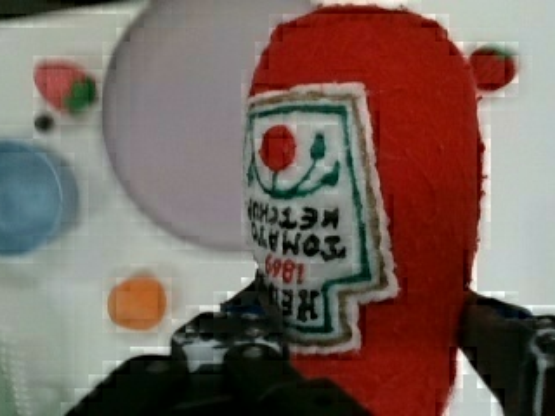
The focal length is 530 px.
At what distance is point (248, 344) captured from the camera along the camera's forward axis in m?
0.113

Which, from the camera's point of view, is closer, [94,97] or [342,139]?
[342,139]

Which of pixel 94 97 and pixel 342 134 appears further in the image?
pixel 94 97

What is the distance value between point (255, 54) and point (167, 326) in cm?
26.2

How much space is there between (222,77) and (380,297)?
0.377 meters

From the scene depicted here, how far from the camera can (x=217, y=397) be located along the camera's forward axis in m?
0.103

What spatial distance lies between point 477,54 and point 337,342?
1.470ft

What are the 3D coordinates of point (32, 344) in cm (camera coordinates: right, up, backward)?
(-22.9, -12.7, -49.4)

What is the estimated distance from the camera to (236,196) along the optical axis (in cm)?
47.9

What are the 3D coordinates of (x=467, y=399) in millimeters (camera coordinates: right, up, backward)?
(174, -176, -503)

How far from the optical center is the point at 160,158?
473mm

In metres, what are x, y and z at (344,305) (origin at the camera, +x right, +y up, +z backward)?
(0.016, -0.024, -0.130)

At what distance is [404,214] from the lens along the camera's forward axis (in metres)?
0.125

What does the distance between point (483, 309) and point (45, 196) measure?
17.17 inches

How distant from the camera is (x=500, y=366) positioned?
0.445 ft

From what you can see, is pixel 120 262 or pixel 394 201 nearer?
pixel 394 201

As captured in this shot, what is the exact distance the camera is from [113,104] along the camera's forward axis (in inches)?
18.33

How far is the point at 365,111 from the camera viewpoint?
0.120 m

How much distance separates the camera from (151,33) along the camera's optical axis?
465 millimetres

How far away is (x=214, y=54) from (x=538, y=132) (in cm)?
30.8

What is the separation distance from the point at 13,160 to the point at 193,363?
43.8 centimetres
